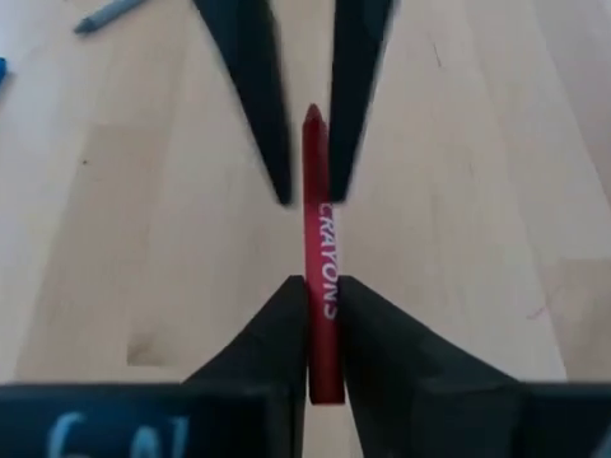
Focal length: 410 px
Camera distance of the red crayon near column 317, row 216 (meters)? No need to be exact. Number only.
0.10

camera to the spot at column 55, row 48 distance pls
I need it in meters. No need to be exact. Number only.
0.25

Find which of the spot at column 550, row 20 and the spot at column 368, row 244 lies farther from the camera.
spot at column 550, row 20

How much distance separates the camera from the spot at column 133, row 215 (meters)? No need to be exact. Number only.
0.20

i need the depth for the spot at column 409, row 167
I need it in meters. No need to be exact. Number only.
0.22

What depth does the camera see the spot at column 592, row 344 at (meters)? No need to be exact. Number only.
0.18

